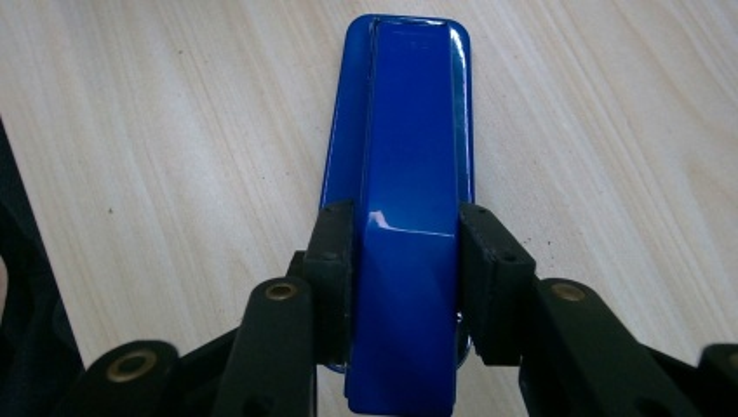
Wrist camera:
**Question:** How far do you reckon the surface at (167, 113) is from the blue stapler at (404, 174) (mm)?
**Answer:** roughly 113 mm

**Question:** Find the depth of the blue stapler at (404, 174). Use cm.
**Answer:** About 8.9 cm.

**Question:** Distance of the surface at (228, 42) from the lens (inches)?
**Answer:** It's 6.1 in away.

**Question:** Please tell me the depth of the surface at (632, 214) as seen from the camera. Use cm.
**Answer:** 14.5 cm, roughly.

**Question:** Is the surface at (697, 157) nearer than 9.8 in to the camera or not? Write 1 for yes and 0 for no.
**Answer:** 1

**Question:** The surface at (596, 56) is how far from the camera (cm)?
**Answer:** I'd say 15.5 cm.

